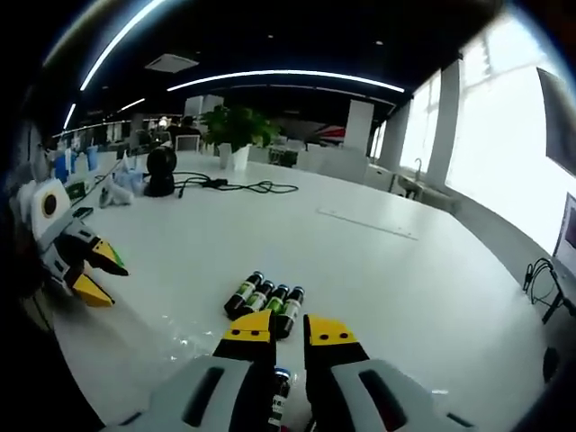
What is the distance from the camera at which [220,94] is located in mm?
4876

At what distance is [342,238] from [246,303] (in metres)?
0.263

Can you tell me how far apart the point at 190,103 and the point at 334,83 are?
13.774ft

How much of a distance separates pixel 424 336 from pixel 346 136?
5.746 metres

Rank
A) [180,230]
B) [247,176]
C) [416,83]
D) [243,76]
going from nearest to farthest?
1. [180,230]
2. [247,176]
3. [416,83]
4. [243,76]

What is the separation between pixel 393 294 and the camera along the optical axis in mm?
244

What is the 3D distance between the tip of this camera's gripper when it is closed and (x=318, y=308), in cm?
9.8

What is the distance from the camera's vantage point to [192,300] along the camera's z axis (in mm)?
183

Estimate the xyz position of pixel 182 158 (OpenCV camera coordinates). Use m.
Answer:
(-0.766, -0.422, 1.063)

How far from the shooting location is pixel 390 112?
453.9 centimetres

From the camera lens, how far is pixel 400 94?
337.2 centimetres

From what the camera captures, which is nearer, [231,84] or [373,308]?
[373,308]

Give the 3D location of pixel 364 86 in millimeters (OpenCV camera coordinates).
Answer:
(1701, -3391, 3686)

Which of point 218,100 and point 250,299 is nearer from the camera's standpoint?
point 250,299

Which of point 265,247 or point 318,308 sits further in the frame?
point 265,247

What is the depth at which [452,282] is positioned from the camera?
28.0cm

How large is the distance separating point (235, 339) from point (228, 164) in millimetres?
877

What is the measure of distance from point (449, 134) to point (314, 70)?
127.14 inches

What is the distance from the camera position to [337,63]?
2.881 metres

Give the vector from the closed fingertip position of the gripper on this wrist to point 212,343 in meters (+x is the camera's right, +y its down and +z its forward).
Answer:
(-0.091, 0.061, 0.014)

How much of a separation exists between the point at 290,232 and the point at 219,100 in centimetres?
623.8

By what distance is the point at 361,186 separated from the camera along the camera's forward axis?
0.974 metres

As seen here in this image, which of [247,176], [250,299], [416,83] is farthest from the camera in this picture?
[416,83]

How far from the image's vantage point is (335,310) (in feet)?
0.686

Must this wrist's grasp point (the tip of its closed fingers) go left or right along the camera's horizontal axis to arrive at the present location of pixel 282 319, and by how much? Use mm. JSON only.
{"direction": "left", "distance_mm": 25}

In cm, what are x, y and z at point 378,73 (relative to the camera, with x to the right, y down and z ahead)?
(172.2, -311.6, 281.2)

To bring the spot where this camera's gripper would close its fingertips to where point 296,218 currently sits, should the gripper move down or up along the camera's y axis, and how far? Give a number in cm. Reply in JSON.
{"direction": "up", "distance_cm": 6.3}
